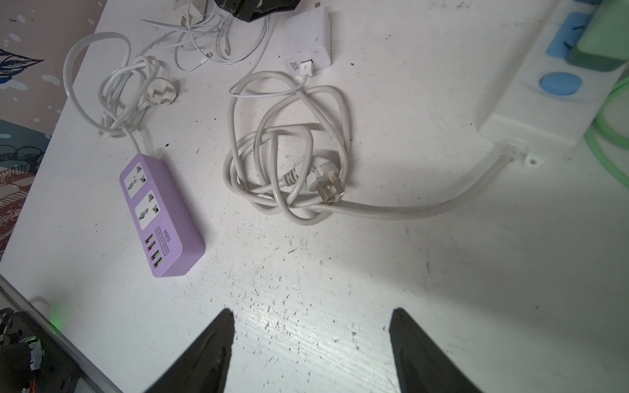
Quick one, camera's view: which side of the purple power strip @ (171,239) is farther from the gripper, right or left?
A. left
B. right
A.
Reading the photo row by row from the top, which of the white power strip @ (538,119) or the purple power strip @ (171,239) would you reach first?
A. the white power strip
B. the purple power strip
A.
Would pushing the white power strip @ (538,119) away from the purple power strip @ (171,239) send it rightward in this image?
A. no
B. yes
B.
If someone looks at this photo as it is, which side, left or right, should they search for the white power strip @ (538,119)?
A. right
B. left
A.
